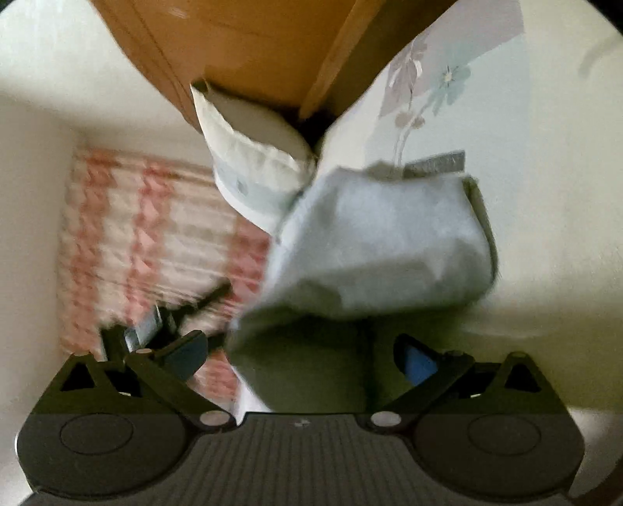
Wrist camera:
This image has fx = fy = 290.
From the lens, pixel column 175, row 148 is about 2.287 m away.
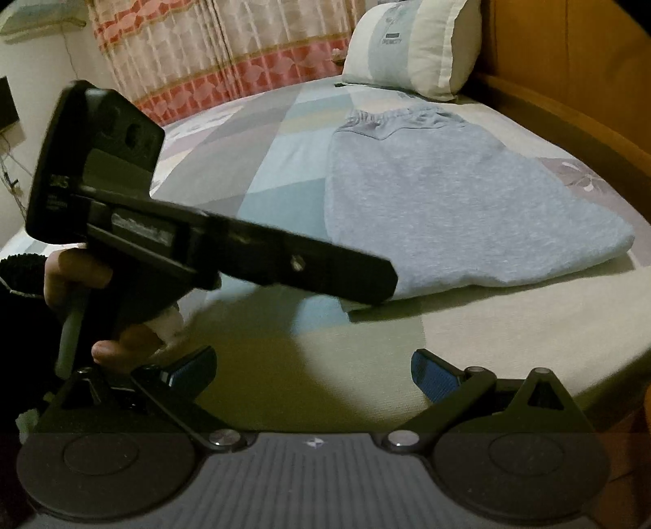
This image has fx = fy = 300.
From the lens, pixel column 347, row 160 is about 0.311 m away.
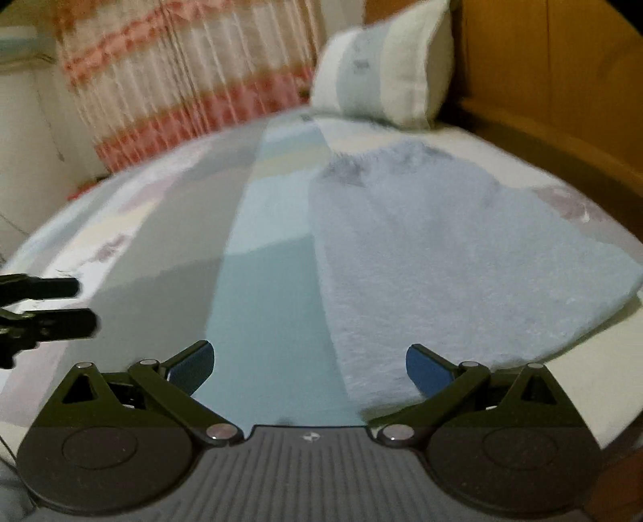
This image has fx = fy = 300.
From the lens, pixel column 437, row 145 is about 0.480 m away.
